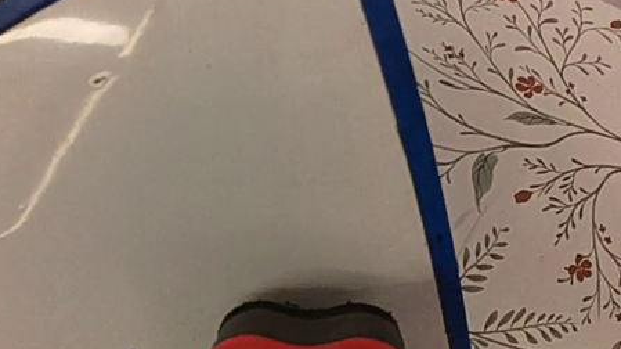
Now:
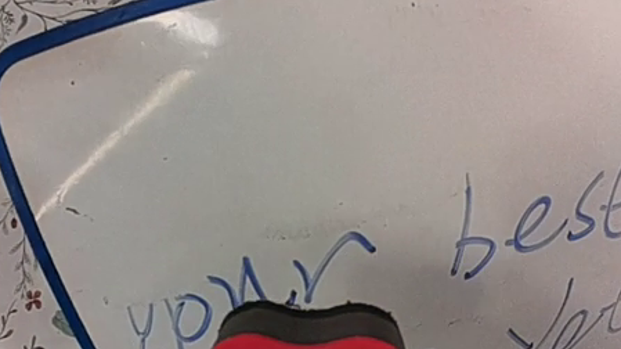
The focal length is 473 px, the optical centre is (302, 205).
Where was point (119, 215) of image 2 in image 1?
out of view
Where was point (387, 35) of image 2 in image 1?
out of view
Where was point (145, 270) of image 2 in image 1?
out of view
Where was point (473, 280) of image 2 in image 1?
out of view
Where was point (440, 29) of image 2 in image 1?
out of view
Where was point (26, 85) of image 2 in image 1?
out of view
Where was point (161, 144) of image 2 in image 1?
out of view
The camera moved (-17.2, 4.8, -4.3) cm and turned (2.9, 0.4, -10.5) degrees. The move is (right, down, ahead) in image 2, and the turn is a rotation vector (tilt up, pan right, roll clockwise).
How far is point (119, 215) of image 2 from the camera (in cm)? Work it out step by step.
Match in image 1: out of view, so can't triangulate
Estimated depth ~ 14.5 cm
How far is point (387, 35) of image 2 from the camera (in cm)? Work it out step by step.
Match in image 1: out of view, so can't triangulate
Estimated depth ~ 12.8 cm
